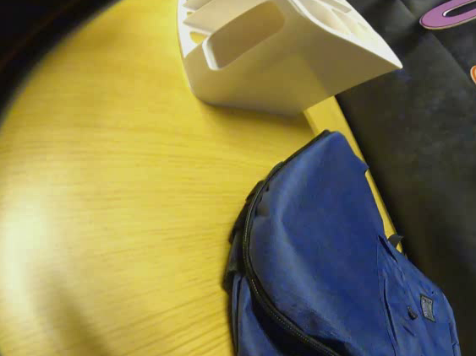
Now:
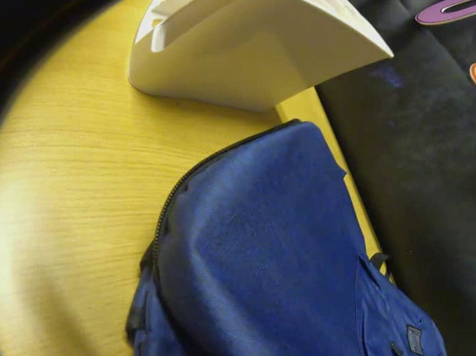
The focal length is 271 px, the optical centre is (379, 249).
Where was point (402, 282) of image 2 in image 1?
[416, 260]
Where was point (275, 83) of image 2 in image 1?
[303, 94]
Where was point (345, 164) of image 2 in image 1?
[363, 158]
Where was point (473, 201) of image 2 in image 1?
out of view
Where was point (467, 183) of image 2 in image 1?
[471, 173]
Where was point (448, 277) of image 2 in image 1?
[456, 258]
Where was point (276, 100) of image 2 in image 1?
[304, 107]
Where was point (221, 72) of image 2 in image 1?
[267, 88]
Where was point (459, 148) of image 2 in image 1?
[463, 143]
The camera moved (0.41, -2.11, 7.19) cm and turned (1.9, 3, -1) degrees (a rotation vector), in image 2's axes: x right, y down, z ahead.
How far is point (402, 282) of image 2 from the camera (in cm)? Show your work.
Same point in image 1: (416, 260)
Lens distortion: too large to triangulate
Depth ~ 59.0 cm
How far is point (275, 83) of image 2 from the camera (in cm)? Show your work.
Same point in image 1: (303, 94)
Lens distortion: too large to triangulate
Depth ~ 22.0 cm
